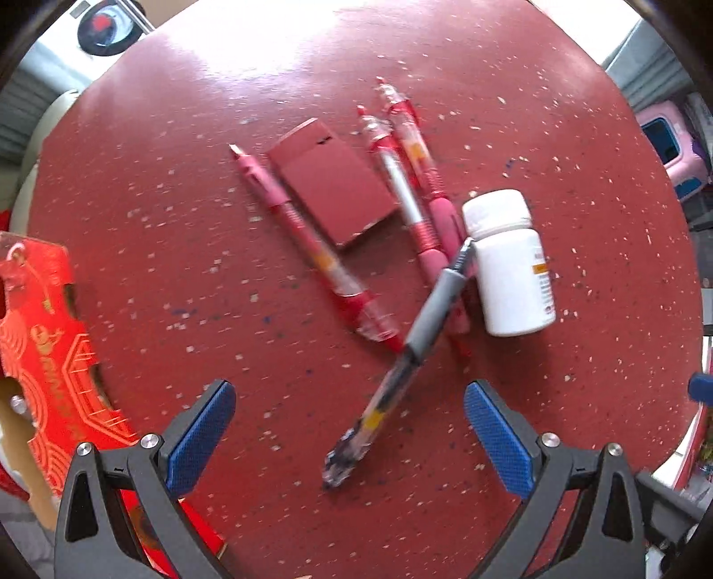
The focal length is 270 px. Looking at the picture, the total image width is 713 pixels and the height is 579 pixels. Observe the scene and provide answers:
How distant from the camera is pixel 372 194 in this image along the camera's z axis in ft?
0.38

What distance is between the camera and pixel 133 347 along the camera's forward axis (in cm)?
12.7

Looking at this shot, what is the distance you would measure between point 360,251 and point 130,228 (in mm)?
148

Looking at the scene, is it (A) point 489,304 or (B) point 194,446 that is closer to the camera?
(B) point 194,446

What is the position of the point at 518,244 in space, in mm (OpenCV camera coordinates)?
(65, -23, 91)

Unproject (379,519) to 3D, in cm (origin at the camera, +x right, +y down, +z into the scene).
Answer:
(1.5, 11.5, 11.4)

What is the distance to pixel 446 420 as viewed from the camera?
0.11 m

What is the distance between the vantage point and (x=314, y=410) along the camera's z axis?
11.8 cm

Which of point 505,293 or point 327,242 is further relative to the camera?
point 327,242

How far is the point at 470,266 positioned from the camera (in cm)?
10.6

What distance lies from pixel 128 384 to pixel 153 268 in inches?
3.02

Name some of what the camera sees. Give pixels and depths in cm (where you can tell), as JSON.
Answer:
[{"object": "white pill bottle", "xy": [513, 267], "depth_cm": 9.3}, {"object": "grey-grip pen", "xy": [401, 356]}, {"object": "flat dark-red box", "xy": [334, 183], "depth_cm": 11.5}, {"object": "pink-red pen", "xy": [312, 250], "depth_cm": 11.7}, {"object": "red printed cardboard box wall", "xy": [49, 356]}]

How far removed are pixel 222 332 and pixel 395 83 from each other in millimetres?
164

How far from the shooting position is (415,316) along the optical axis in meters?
0.12

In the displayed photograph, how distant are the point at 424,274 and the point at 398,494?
4.30 inches

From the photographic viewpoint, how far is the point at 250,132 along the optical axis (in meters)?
0.12

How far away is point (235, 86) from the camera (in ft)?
0.41
